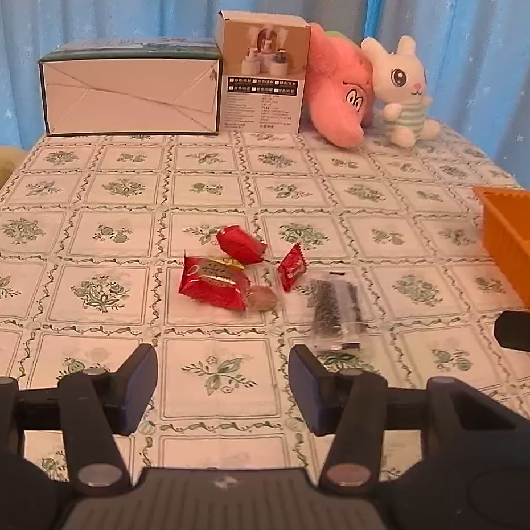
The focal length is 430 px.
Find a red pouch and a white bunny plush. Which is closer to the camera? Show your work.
Red pouch: pixel (239, 244), depth: about 39.0 cm
White bunny plush: pixel (400, 90), depth: about 61.8 cm
Depths: 39.0 < 61.8
Answer: red pouch
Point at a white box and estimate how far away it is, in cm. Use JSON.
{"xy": [131, 95], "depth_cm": 60.0}
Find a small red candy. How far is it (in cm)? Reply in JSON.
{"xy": [291, 267], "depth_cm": 38.7}
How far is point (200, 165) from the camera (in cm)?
56.5
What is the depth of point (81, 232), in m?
0.44
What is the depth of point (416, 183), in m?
0.57
